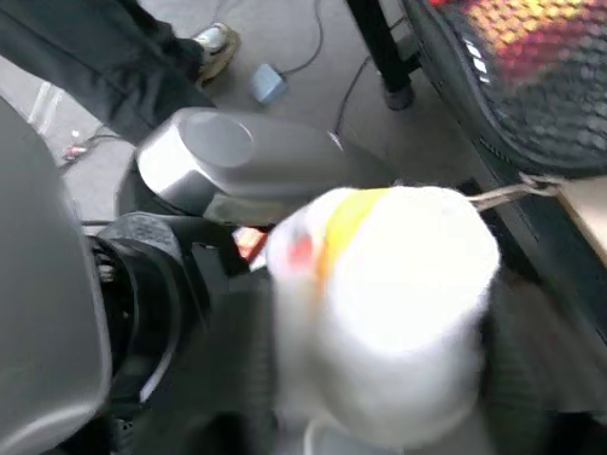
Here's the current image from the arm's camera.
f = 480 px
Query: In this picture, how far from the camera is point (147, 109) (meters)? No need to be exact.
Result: 0.87 meters.
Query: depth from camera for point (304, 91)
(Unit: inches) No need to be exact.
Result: 47 inches.
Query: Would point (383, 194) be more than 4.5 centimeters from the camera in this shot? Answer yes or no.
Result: Yes.
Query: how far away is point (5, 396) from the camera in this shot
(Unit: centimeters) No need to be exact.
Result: 10 centimeters.
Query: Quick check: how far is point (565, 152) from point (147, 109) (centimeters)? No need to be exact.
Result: 84 centimeters.
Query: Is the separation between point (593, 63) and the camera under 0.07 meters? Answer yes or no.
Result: No.
